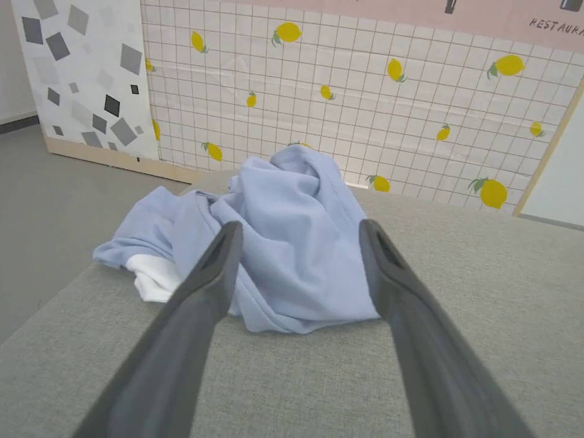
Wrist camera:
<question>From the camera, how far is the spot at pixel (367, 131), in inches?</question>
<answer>approximately 33.8 in</answer>
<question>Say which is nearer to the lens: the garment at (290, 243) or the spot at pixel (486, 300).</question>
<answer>the garment at (290, 243)</answer>
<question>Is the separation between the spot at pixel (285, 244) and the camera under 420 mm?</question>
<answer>yes</answer>
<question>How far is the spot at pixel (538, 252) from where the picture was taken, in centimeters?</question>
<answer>approximately 35.4 cm</answer>
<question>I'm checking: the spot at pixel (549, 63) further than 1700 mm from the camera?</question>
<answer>no</answer>
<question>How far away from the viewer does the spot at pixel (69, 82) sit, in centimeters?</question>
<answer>approximately 99.1 cm</answer>
